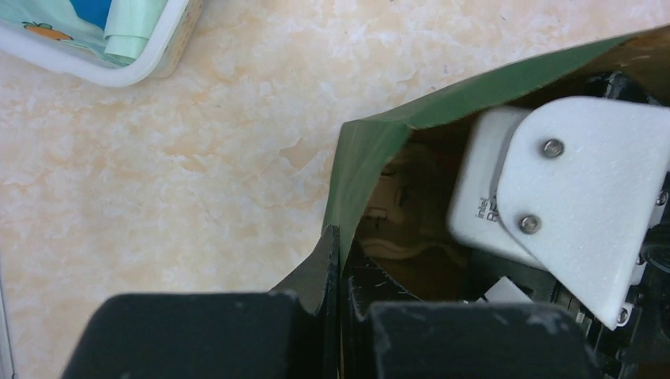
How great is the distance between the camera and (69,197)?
357 mm

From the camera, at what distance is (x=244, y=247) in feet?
1.199

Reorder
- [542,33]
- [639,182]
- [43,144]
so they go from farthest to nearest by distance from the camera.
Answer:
[542,33] > [43,144] > [639,182]

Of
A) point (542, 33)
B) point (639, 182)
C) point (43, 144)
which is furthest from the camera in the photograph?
point (542, 33)

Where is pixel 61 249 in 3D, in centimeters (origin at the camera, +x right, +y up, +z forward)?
(-29.4, -6.3, 35.5)

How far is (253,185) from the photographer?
0.367 meters

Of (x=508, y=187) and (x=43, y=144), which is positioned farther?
(x=43, y=144)

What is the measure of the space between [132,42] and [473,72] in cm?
33.4

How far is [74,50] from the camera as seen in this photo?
11.17 inches

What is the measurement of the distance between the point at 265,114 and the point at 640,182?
336 mm

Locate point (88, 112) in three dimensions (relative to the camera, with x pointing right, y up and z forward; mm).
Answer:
(-269, 82, 360)

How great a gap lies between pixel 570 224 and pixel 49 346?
1.562 ft

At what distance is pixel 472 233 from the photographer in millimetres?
98

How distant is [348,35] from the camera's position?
1.233ft

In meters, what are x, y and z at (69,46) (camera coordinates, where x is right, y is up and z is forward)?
(-0.234, 0.124, 0.292)

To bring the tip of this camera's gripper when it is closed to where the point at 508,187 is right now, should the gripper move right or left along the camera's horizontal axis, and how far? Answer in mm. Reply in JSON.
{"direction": "right", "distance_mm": 45}

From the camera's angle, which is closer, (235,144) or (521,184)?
(521,184)

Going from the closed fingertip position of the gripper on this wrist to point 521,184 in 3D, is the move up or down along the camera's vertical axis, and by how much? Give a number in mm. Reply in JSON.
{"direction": "up", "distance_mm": 21}

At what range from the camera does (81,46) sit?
30.1cm

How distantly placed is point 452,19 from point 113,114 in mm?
386

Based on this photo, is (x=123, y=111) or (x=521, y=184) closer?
(x=521, y=184)

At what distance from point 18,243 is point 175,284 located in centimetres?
16.8

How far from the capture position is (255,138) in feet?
1.209

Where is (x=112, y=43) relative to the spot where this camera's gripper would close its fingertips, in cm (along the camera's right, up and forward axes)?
(-17.5, 13.1, 10.9)

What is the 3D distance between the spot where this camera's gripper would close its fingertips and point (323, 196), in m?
0.222

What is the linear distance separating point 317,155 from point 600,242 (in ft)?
1.001

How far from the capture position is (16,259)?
353 mm
